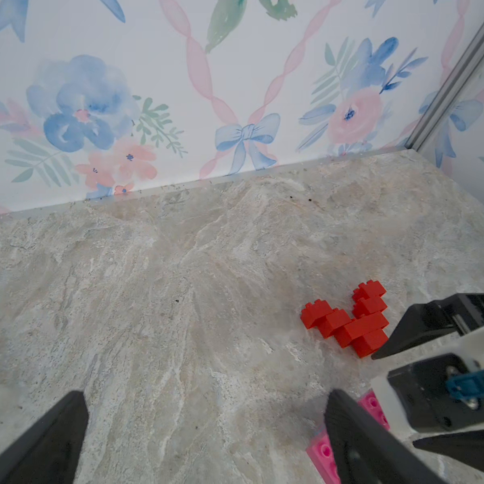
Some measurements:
What's the approach distance from the fingertips to the red lego seen at x=316, y=309? (in millimeters) A rough figure will do. Digits only.
235
Need the left-right offset of the red lego seen at x=316, y=309 wrt the fingertips. (in millimeters) A rough figure will do. Digits only. Positive means right.
151
